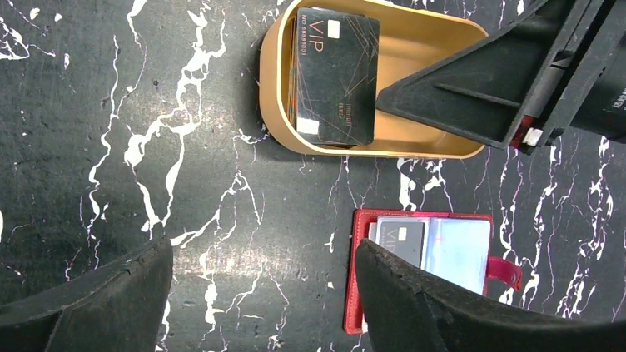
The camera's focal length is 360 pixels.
- how far ahead of the gripper tips is the card holder located at (504, 270) along its axis
- 85 mm
- How far is the card holder located at (504, 270) laterally from where the fingertips are?
- Right by 226 mm
